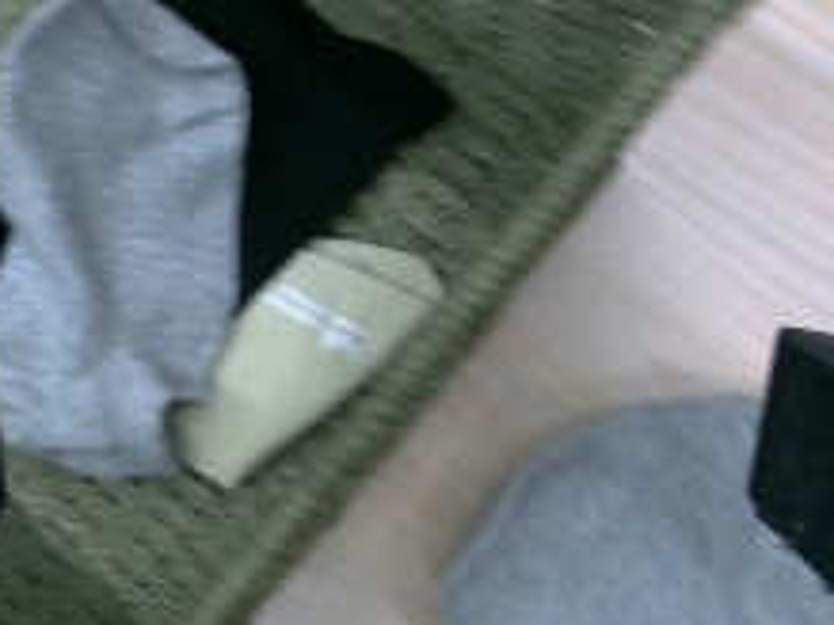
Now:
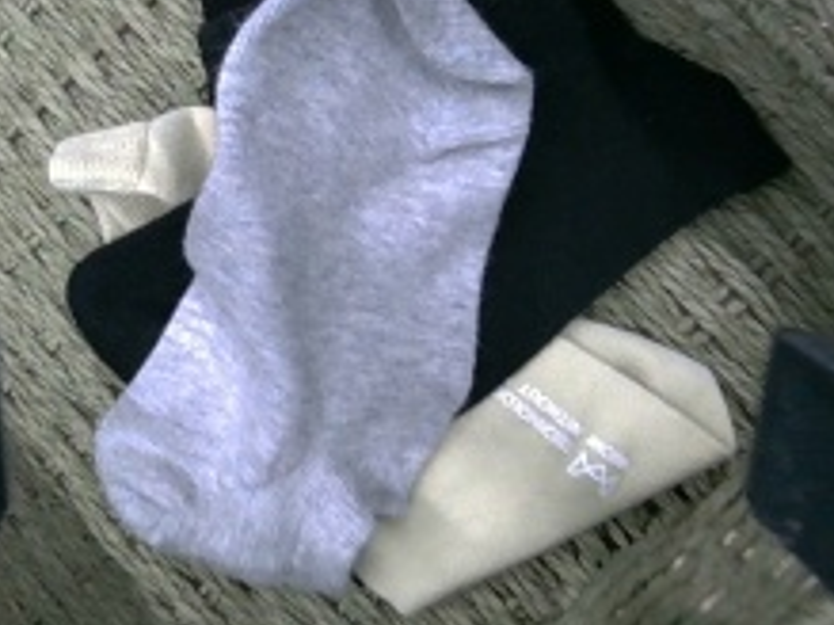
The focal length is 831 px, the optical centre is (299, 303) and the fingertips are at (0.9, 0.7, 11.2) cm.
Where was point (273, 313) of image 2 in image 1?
[60, 233]
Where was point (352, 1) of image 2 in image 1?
[89, 22]
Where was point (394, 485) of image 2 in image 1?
[192, 375]
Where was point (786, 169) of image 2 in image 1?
[458, 110]
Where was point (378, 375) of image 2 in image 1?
[159, 284]
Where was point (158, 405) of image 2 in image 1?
[2, 331]
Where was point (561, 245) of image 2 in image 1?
[296, 184]
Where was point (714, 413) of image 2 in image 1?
[429, 288]
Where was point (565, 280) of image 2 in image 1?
[301, 207]
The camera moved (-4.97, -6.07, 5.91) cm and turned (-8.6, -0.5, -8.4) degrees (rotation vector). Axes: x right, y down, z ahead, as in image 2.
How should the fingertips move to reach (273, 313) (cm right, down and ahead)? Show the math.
In image 1: (60, 233)
Lens distortion: small
Corrected for the turn = (60, 233) rotated by (8.6, 0.5, 8.4) degrees = (84, 71)
Disparity in y = 71 - 313 = -242 px
Pixels from centre = 71 - 303 = -232 px
Depth = (focal length * move down - pixels from centre * move ahead) / disparity = (831 * (-6.07) - (-232) * 5.91) / (-242) = (-5044.17 - (-1371.12)) / (-242) = -3673.05 / (-242) = 15.2 cm
Right of the camera = (x - centre x) * depth / focal length = (273 - 299) * 15.2 / 831 = -0.5 cm
Down from the camera = (y - centre y) * depth / focal length = (313 - 303) * 15.2 / 831 = 0.2 cm
From the fingertips = (right, down, depth) - fingertips = (-0.5, 0.2, 15.2) - (0.9, 0.7, 11.2) = (-1.4, -0.5, 4.0) cm
Between the fingers? no
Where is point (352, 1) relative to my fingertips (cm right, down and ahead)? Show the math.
In image 1: (89, 22)
Lens distortion: small
Corrected for the turn = (89, 22) rotated by (8.6, 0.5, 8.4) degrees = (138, -154)
Disparity in x = 138 - 352 = -214 px
Pixels from centre = 138 - 299 = -161 px
Depth = (focal length * move right - pixels from centre * move ahead) / disparity = (831 * (-4.97) - (-161) * 5.91) / (-214) = (-4130.07 - (-951.51)) / (-214) = -3178.56 / (-214) = 14.9 cm
Right of the camera = (x - centre x) * depth / focal length = (352 - 299) * 14.9 / 831 = 1.0 cm
Down from the camera = (y - centre y) * depth / focal length = (1 - 303) * 14.9 / 831 = -5.4 cm
From the fingertips = (right, down, depth) - fingertips = (1.0, -5.4, 14.9) - (0.9, 0.7, 11.2) = (0.1, -6.1, 3.7) cm
Between the fingers? no
